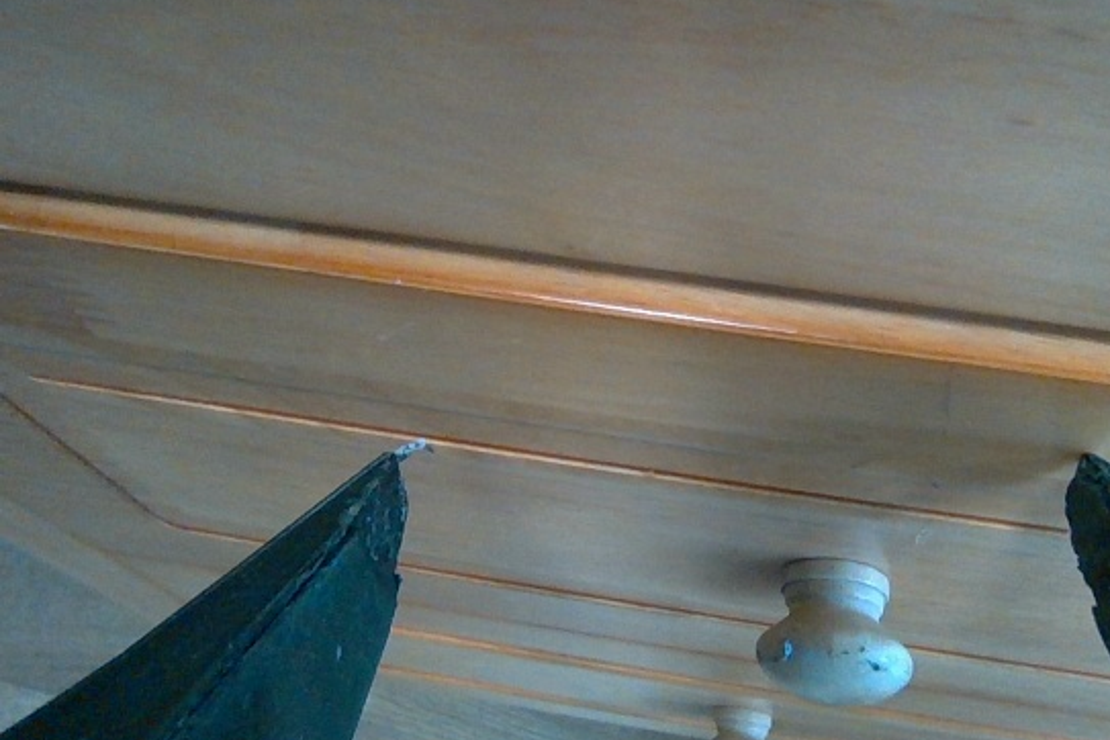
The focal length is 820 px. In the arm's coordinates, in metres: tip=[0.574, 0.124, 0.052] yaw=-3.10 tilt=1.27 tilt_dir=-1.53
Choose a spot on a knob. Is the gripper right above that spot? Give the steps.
Knob: pixel (833, 636)
Where the gripper would land: (719, 472)
Offset right in the image: about 0.020 m
Offset up in the image: about -0.006 m
Image right, in the arm's axes = (cos(yaw), sin(yaw)) = (cos(-3.10), sin(-3.10)) = (-0.999, -0.042)
Image up, in the arm's axes = (-sin(yaw), cos(yaw)) = (0.042, -0.999)
Move = offset right * image right + offset up * image up = 0.020 * (-0.999, -0.042) + (-0.006) * (0.042, -0.999) = (-0.020, 0.005) m
Goal = tip + move = (0.574, 0.124) + (-0.020, 0.005) = (0.554, 0.129) m
Length of the move = sqrt((-0.020)^2 + 0.005^2) = 0.021 m
Lined up (within 0.02 m)? 0.021 >= 0.02, so no
